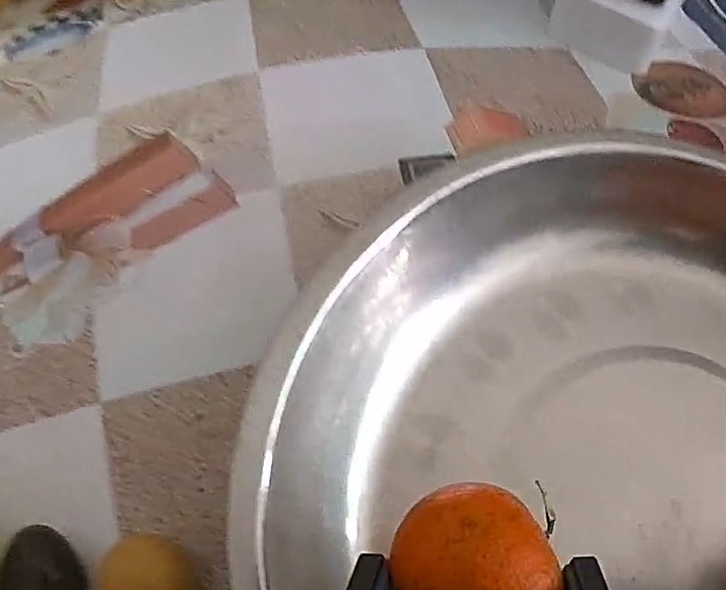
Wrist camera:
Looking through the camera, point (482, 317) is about 0.18 m away.
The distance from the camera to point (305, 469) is 0.14 m.
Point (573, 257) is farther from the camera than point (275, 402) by 0.05 m.
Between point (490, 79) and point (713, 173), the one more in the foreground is point (713, 173).
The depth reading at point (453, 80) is 0.24 m.
